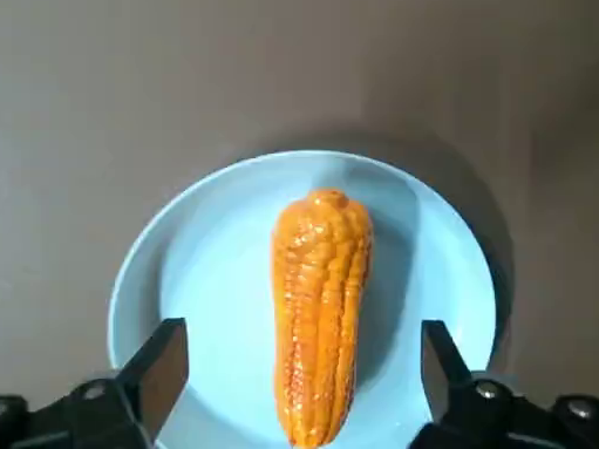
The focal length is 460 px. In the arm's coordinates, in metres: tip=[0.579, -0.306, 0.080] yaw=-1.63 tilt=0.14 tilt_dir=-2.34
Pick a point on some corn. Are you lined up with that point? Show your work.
Corn: at (322, 284)
Spot straight below the gripper: (302, 282)
Offset right in the image ~ 0.008 m
Offset up in the image ~ -0.001 m
Image right, in the arm's axes = (cos(yaw), sin(yaw)) = (cos(-1.63), sin(-1.63)) = (-0.059, -0.998)
Image up, in the arm's axes = (-sin(yaw), cos(yaw)) = (0.998, -0.059)
Move = offset right * image right + offset up * image up = 0.008 * (-0.059, -0.998) + (-0.001) * (0.998, -0.059) = (-0.001, -0.008) m
Target = tip + move = (0.579, -0.306) + (-0.001, -0.008) = (0.578, -0.314) m
Distance to move = sqrt((-0.001)**2 + (-0.008)**2) = 0.008 m
Lined up (within 0.02 m)? 0.008 < 0.02, so yes
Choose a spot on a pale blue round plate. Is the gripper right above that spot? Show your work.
Pale blue round plate: at (437, 262)
Spot straight below the gripper: (302, 282)
Offset right in the image ~ 0.069 m
Offset up in the image ~ -0.008 m, ignoring height (the point only appears above the landing spot because of the viewpoint)
Image right, in the arm's axes = (cos(yaw), sin(yaw)) = (cos(-1.63), sin(-1.63)) = (-0.059, -0.998)
Image up, in the arm's axes = (-sin(yaw), cos(yaw)) = (0.998, -0.059)
Move = offset right * image right + offset up * image up = 0.069 * (-0.059, -0.998) + (-0.008) * (0.998, -0.059) = (-0.012, -0.068) m
Target = tip + move = (0.579, -0.306) + (-0.012, -0.068) = (0.567, -0.374) m
Distance to move = sqrt((-0.012)**2 + (-0.068)**2) = 0.069 m
Lined up (within 0.02 m)? 0.069 >= 0.02, so no
